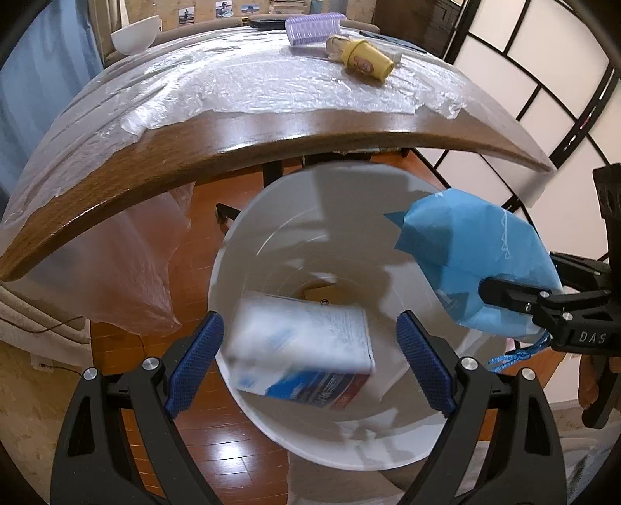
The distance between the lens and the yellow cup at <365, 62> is 145 mm.
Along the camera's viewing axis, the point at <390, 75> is 168 mm out.
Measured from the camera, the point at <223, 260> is 148 mm away.
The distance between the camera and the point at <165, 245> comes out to 501 mm.
